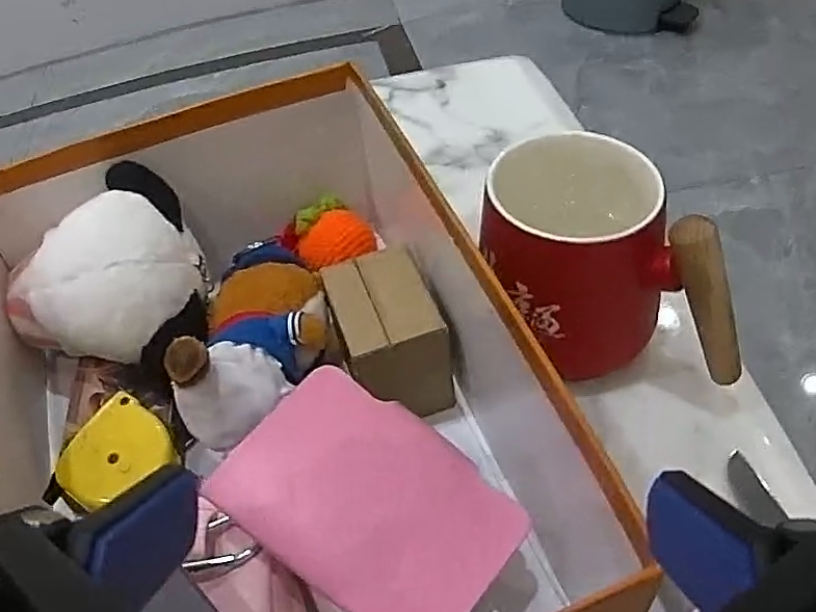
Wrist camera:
quick one: x, y, z of the soft toy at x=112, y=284 from the camera in cm? axes x right, y down, z forward. Answer: (-13.6, -0.6, 32.4)
